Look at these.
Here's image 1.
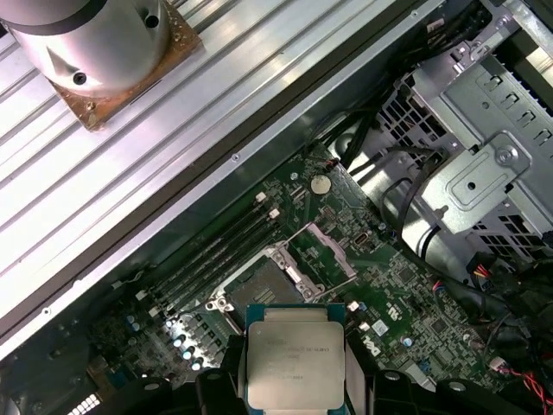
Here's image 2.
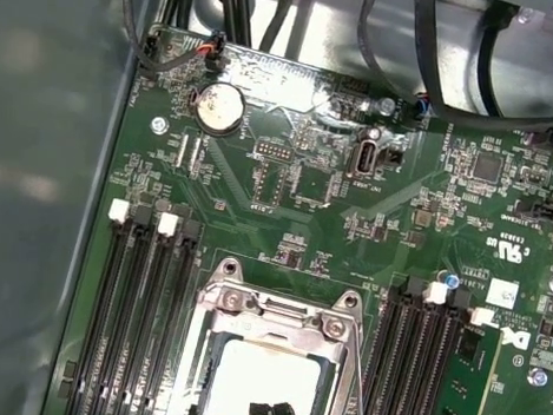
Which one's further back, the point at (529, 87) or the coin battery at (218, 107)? The point at (529, 87) is farther.
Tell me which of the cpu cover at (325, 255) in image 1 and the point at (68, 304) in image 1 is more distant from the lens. The cpu cover at (325, 255) in image 1 is more distant.
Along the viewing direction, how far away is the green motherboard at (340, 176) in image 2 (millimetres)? Somewhere near 211 millimeters.
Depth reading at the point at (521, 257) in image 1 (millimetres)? Maybe 306 millimeters.
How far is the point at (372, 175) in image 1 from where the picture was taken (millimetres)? Somewhere near 360 millimeters.
